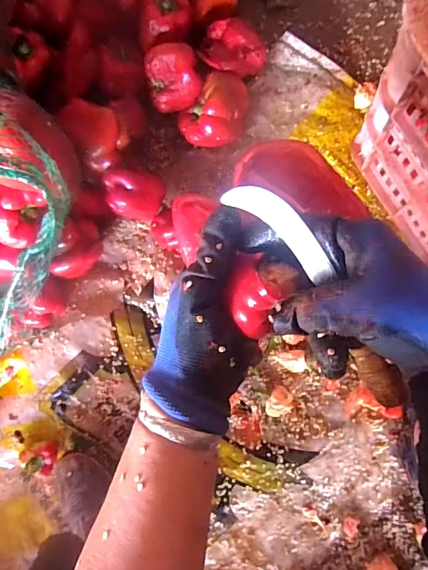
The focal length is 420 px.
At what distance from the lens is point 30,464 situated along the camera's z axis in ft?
1.980

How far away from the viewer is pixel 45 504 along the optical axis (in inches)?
24.83

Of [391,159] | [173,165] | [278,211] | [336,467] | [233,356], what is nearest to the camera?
[278,211]

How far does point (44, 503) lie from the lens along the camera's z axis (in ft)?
2.071

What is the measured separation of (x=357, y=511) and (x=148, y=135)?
624 mm

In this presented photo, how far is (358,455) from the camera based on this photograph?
562 millimetres

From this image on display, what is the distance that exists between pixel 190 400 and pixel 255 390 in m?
0.336

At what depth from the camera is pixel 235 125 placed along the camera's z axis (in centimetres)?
58.9

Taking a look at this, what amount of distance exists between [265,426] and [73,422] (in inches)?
11.29

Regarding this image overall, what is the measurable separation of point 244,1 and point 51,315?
555 millimetres

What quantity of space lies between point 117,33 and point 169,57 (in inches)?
3.79

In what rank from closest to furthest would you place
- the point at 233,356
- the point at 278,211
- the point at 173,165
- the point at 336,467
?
the point at 278,211 < the point at 233,356 < the point at 336,467 < the point at 173,165

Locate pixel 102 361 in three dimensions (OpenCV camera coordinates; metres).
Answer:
(-0.166, 0.115, 0.620)

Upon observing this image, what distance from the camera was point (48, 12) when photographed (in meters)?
0.546

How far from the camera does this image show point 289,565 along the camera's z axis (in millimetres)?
579

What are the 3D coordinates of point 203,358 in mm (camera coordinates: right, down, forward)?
(-7, 49, 278)

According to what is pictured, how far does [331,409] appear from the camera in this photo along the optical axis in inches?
22.58

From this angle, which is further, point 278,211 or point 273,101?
point 273,101

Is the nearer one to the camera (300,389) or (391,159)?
(391,159)

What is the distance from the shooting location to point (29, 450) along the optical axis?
0.625 m

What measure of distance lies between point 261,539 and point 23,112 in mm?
610

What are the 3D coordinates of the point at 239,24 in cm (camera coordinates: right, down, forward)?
(3.5, -35.9, 57.3)

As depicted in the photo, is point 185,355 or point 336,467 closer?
point 185,355
